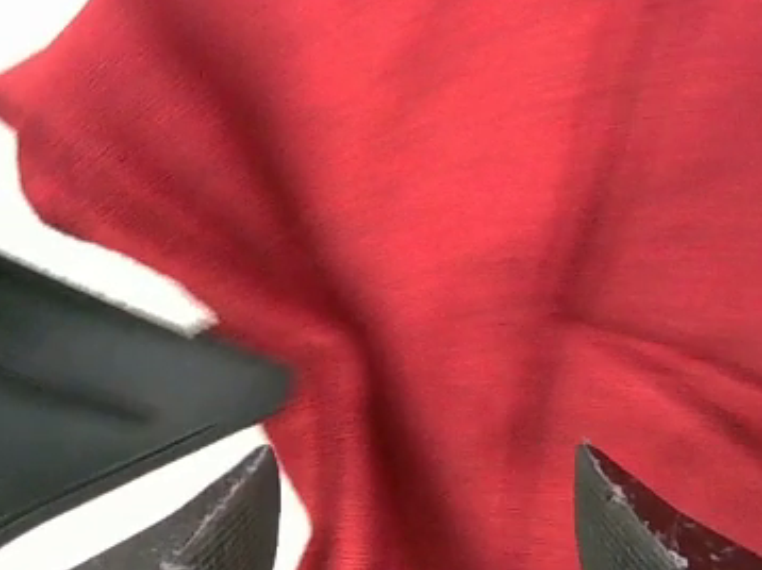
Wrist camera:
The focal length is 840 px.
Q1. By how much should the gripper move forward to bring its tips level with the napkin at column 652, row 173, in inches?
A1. ~2.6 inches

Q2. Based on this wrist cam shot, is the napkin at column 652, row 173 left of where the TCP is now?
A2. no

